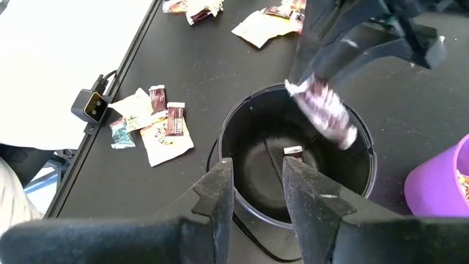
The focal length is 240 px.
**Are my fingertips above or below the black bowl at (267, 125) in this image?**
Below

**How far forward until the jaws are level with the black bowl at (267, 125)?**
27.0 centimeters

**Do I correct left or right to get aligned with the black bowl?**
Right

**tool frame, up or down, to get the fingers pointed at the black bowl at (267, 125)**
Down

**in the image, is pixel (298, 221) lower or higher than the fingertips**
Lower

